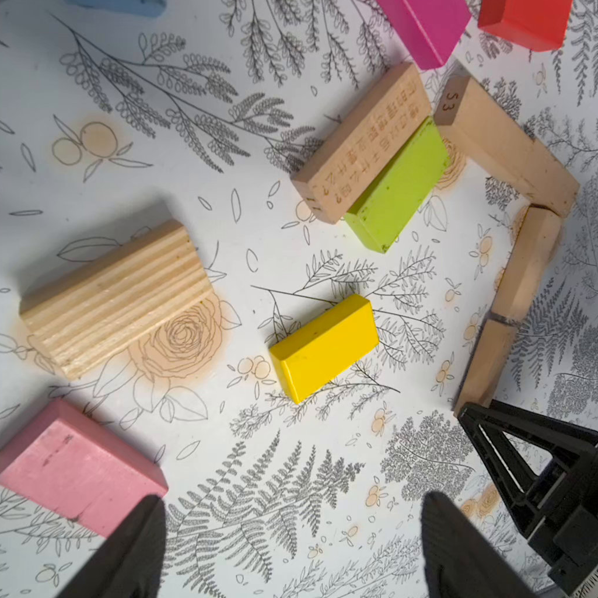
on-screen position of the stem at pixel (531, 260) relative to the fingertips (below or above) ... above
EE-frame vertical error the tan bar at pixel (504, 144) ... up: 5 cm
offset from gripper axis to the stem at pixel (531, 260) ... right: 17 cm; down: 2 cm
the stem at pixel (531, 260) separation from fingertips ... 26 cm
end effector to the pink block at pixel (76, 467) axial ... 4 cm
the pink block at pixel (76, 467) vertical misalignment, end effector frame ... down: 4 cm
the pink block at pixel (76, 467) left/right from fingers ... left: 8 cm
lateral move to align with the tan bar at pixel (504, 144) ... right: 12 cm
